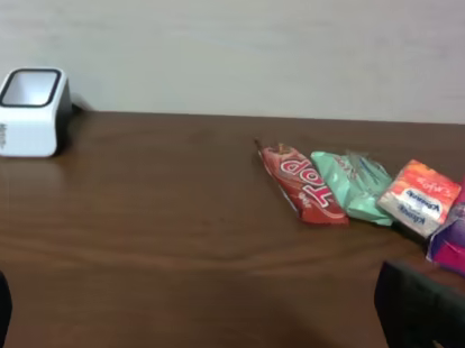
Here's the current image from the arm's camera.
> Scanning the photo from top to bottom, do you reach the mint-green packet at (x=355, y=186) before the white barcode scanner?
no
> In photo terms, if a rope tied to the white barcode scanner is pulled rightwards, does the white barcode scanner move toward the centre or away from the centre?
toward the centre
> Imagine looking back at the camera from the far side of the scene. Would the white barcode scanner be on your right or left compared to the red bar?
right
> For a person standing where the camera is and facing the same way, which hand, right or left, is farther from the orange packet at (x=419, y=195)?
left
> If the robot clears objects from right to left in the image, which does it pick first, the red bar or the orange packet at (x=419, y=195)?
the orange packet
